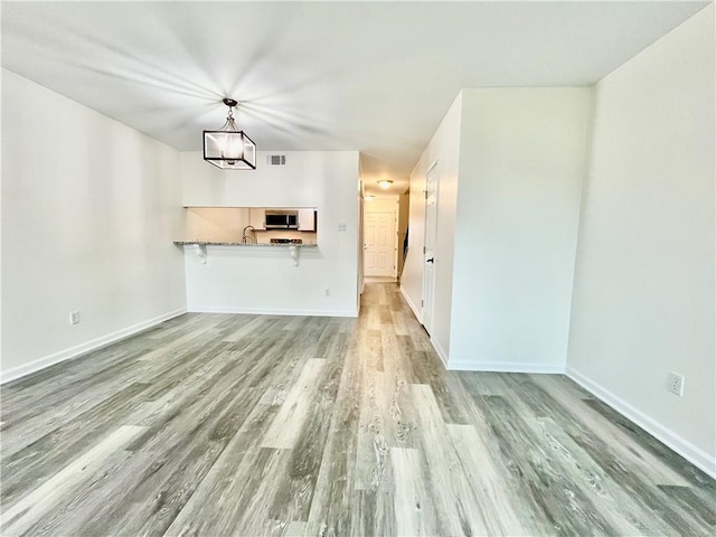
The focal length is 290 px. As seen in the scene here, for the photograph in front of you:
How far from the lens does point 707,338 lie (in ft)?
4.99

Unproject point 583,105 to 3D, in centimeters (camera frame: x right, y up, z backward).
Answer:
(183, 132, -238)

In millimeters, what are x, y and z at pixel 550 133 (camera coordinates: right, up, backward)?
(1590, 1110, -2414)

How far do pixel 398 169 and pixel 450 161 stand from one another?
8.58 feet

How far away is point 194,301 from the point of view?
15.0 ft

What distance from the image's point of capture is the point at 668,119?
68.4 inches

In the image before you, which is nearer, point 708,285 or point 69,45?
point 708,285

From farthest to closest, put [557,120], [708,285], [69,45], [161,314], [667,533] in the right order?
[161,314] → [557,120] → [69,45] → [708,285] → [667,533]

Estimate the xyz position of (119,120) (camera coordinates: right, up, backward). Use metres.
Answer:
(-2.61, 1.62, -3.20)

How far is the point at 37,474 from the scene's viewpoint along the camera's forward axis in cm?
139

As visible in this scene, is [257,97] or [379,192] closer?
[257,97]

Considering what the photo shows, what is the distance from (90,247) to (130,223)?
595 mm

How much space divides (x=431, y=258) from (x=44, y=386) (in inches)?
145

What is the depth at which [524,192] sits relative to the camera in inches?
97.0

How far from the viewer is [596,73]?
2162mm

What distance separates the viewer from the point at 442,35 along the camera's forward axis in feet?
5.84

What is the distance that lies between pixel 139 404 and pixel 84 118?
2.81 meters

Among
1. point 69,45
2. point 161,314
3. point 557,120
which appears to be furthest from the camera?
point 161,314

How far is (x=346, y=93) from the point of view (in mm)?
2510

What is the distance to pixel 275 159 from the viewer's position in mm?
4320

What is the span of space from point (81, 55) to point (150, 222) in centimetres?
211

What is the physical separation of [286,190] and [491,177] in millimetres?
2904
